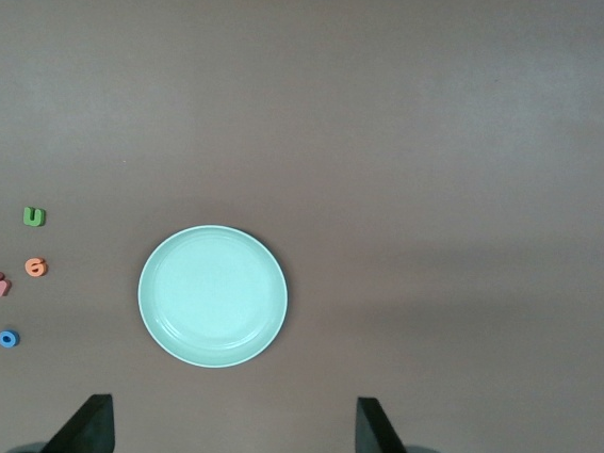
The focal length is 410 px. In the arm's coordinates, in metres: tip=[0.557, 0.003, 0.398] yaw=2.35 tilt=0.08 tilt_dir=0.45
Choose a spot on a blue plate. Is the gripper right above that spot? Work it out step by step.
Blue plate: at (212, 289)
Where the gripper would land: (262, 246)
Error right in the picture ≈ -0.070 m
Error up in the picture ≈ -0.063 m
Picture right, in the arm's axes = (cos(yaw), sin(yaw)) = (cos(2.35), sin(2.35)) = (-0.703, 0.711)
Picture up, in the arm's axes = (-sin(yaw), cos(yaw)) = (-0.711, -0.703)
Move = error right * picture right + error up * picture up = -0.070 * (-0.703, 0.711) + (-0.063) * (-0.711, -0.703) = (0.094, -0.005) m
New position = tip + move = (0.557, 0.003) + (0.094, -0.005) = (0.651, -0.002) m
Distance to move = sqrt(0.094^2 + (-0.005)^2) = 0.094 m
Lined up (within 0.02 m)? 0.094 >= 0.02, so no
